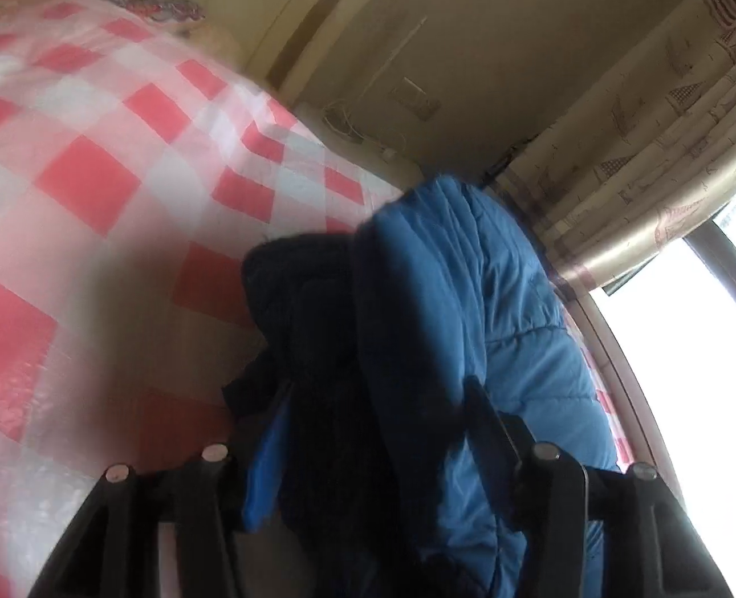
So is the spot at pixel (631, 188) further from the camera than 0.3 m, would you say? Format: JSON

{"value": true}

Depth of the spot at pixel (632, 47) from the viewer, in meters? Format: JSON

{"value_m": 0.694}

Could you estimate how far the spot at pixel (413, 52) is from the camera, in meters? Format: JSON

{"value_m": 0.941}

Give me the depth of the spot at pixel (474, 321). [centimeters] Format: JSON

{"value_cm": 14.3}

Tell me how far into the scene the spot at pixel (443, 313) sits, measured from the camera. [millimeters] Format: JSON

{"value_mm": 121}

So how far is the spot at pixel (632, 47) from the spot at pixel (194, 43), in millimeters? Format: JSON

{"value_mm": 1327}

